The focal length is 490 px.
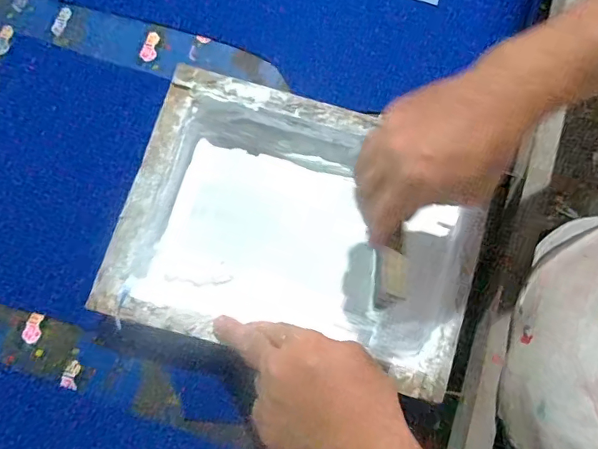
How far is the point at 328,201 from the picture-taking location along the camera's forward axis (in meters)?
0.499

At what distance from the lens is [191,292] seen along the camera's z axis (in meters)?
0.482

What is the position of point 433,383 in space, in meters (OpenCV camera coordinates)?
(0.116, 0.138, 0.421)

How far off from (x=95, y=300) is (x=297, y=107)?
25.3cm

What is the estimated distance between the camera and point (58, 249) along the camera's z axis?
0.514 metres

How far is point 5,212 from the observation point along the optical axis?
0.521 meters

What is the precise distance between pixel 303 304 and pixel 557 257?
236mm

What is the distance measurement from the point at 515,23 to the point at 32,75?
53.1cm

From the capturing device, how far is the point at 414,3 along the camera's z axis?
548 millimetres

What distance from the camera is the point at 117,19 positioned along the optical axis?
22.01 inches

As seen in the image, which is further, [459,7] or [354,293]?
[459,7]

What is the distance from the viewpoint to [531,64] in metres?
0.323

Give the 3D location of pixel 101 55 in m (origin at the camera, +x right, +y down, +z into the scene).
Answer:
(-0.211, -0.181, 0.548)

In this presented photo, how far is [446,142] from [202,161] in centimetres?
27.4

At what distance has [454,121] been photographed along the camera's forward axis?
1.083 ft

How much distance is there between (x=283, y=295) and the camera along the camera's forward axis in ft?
1.579

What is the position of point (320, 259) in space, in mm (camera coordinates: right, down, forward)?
(21, 34, 490)

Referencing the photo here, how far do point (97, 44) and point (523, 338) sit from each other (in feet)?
1.709

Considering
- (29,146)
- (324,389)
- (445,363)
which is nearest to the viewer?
(324,389)

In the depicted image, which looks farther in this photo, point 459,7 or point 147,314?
point 459,7

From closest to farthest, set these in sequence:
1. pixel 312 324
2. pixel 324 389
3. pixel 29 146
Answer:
pixel 324 389
pixel 312 324
pixel 29 146

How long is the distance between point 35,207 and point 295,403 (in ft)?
1.154

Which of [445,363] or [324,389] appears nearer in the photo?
[324,389]
